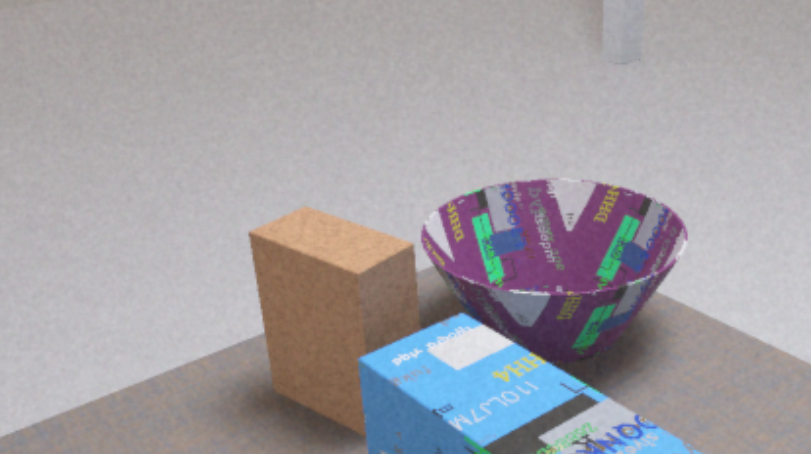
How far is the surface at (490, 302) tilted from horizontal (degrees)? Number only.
62
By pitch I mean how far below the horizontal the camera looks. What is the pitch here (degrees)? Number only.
25
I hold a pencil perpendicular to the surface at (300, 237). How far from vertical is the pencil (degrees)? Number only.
1
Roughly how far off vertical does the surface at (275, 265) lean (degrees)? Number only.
0
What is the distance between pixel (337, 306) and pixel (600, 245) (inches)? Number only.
10.1
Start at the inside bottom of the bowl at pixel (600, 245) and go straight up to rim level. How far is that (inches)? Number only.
3.0
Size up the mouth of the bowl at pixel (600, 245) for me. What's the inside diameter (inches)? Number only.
7.2
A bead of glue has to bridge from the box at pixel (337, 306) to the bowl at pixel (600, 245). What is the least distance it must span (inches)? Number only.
1.6
